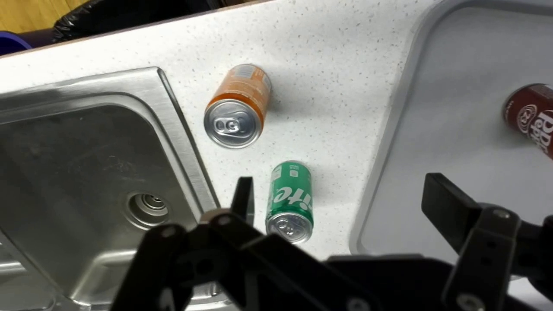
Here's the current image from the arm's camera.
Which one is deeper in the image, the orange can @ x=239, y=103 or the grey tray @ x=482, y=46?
the grey tray
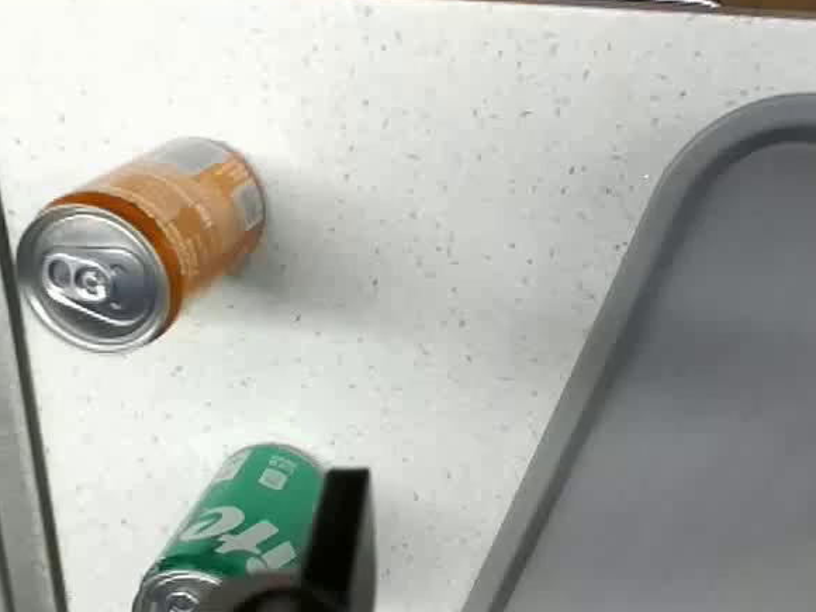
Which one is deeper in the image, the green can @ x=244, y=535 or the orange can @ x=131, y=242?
the green can
